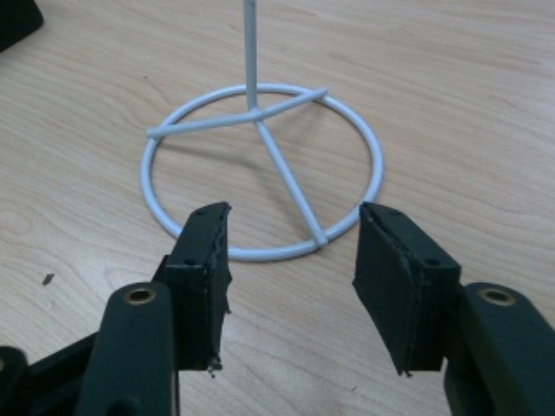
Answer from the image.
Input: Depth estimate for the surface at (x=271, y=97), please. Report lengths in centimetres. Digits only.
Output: 25.4
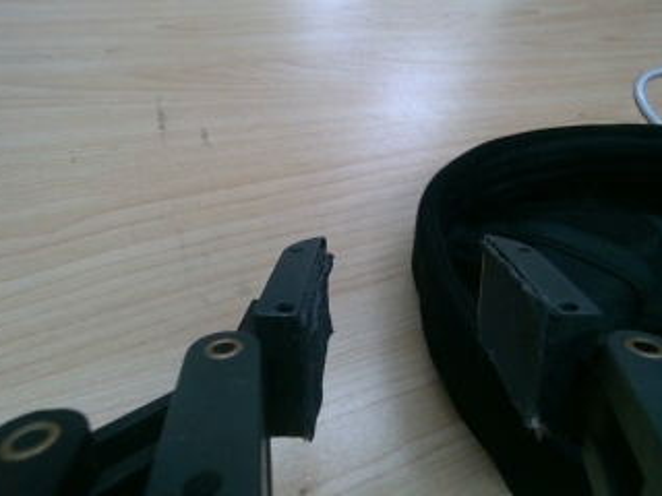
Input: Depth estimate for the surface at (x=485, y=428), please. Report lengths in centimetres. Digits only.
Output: 15.1
